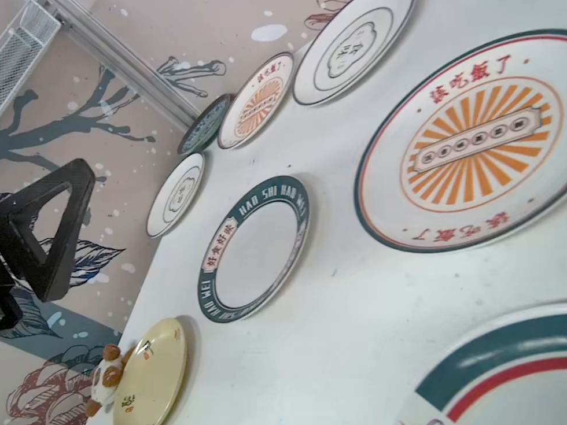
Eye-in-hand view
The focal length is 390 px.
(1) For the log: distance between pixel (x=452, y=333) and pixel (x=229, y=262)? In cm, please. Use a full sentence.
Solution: Going straight from pixel (x=452, y=333) to pixel (x=229, y=262) covers 28.3 cm.
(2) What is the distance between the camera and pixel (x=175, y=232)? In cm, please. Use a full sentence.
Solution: Looking through the camera, pixel (x=175, y=232) is about 67.2 cm away.
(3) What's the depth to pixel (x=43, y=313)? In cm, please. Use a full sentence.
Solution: Measured from the camera, pixel (x=43, y=313) is 60.0 cm away.
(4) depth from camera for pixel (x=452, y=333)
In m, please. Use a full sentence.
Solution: Pixel (x=452, y=333) has a depth from the camera of 0.258 m.
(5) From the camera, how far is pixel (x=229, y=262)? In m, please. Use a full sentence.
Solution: The z-distance from the camera to pixel (x=229, y=262) is 0.480 m.
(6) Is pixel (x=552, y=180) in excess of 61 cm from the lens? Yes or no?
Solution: no
